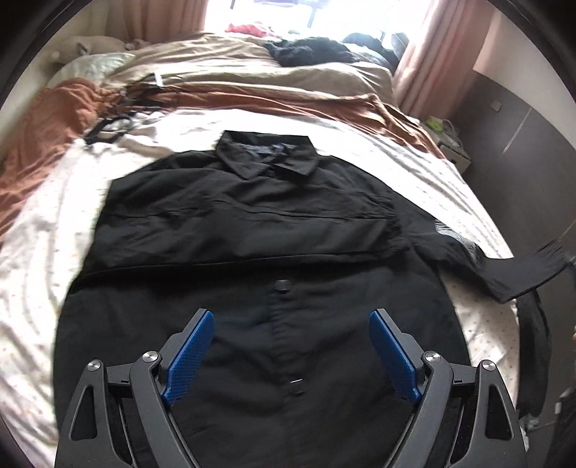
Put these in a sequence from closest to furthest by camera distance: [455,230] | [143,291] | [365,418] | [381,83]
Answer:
1. [365,418]
2. [143,291]
3. [455,230]
4. [381,83]

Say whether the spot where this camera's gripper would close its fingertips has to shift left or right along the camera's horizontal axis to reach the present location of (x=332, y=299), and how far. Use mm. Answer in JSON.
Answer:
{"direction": "right", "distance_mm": 50}

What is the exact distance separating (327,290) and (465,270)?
0.296 metres

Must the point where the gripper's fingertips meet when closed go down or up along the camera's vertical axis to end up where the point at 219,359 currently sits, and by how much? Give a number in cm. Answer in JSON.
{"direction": "down", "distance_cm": 6.6}

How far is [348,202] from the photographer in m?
0.351

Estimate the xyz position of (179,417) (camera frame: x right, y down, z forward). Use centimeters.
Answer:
(-9.6, 14.5, 13.5)

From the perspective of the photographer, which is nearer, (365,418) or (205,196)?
(365,418)

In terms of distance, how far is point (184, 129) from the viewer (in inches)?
16.15

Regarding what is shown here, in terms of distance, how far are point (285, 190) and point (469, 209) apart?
2.000 feet

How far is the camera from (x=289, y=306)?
0.756ft

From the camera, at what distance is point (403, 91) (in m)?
1.084

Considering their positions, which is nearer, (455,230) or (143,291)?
(143,291)

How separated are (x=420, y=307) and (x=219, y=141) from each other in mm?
427

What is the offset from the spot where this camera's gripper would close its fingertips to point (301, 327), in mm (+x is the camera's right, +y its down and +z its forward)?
(13, 44, 87)

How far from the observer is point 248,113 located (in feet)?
1.656

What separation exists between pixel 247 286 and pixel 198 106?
562 millimetres

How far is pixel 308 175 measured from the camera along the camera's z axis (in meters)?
0.376

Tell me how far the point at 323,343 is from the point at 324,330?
0.015 metres

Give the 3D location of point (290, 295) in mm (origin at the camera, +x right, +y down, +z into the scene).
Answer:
(2, 49, 239)

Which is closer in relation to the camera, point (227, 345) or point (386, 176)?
point (227, 345)

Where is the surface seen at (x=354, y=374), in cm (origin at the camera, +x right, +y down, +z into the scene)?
(6.5, 12.4, 19.1)

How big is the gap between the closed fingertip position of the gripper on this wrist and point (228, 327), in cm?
10.1

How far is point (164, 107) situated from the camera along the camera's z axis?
467mm

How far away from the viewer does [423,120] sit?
3.984 ft

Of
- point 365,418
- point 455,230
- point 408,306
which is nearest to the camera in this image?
point 365,418

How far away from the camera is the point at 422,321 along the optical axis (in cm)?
24.4

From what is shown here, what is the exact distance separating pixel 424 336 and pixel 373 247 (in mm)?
143
